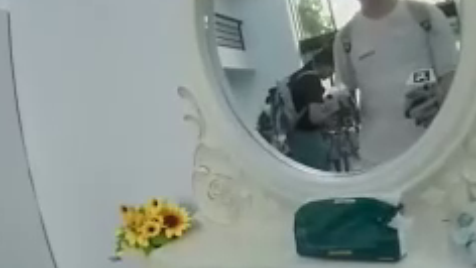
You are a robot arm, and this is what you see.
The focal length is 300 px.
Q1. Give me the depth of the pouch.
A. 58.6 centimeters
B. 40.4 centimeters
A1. B

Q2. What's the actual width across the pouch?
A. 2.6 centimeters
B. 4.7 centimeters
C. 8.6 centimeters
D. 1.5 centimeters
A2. C

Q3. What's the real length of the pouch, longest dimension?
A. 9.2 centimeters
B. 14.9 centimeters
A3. B

